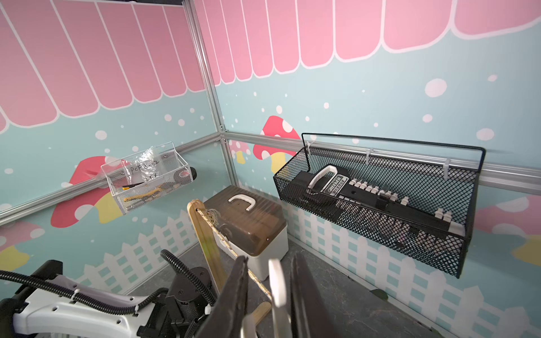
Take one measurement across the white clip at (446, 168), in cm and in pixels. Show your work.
Actual span ~ 3.7 cm
Edge pixels: (445, 179), (447, 159)
Apparent span = sqrt((447 - 445)**2 + (179 - 159)**2) = 20 px
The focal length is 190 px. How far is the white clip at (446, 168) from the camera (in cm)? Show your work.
Depth = focal length * actual span / apparent span = 190 * 3.7 / 20 = 35.1 cm
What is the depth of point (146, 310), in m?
0.33
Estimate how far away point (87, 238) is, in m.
0.69
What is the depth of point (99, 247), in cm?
71.5
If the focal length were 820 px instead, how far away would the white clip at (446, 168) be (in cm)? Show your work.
Depth = focal length * actual span / apparent span = 820 * 3.7 / 20 = 151.7 cm
